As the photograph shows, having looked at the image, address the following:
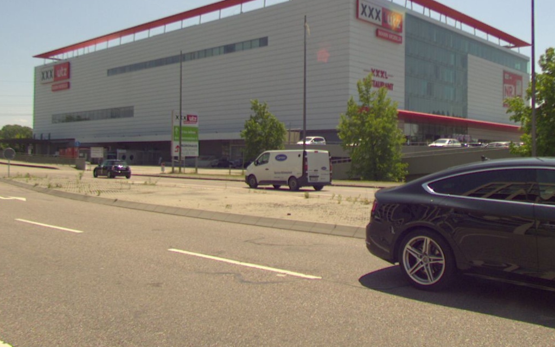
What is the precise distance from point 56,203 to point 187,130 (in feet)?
117

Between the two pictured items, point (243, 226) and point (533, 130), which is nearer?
point (243, 226)

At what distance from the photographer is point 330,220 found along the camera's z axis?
35.0ft

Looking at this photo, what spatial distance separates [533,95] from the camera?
26087 mm

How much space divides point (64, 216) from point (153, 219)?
2.26 metres

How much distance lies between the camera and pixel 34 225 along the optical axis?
11.6m

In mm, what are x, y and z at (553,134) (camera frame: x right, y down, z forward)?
(15769, -2134, 30313)

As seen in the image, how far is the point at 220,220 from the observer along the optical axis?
12102mm

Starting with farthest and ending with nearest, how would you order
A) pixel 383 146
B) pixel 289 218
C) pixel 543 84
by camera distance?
pixel 383 146, pixel 543 84, pixel 289 218

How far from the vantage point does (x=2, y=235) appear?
32.3ft

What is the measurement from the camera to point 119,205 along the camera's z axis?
51.1 feet

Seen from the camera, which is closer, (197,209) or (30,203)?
(197,209)

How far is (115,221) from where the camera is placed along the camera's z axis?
12.2 metres

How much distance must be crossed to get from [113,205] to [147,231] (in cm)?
557

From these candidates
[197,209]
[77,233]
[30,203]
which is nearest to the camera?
[77,233]

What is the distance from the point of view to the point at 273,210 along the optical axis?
41.4 ft

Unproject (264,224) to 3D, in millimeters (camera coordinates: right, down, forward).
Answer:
(-254, 996, 11046)

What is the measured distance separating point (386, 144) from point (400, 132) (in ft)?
6.39

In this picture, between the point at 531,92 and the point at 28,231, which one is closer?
the point at 28,231

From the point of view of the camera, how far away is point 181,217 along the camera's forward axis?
13.0 metres

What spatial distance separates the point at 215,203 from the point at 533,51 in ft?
63.3

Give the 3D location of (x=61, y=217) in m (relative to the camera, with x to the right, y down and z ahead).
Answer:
(-5.11, 1.00, 13.11)

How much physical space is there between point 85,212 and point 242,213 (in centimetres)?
467
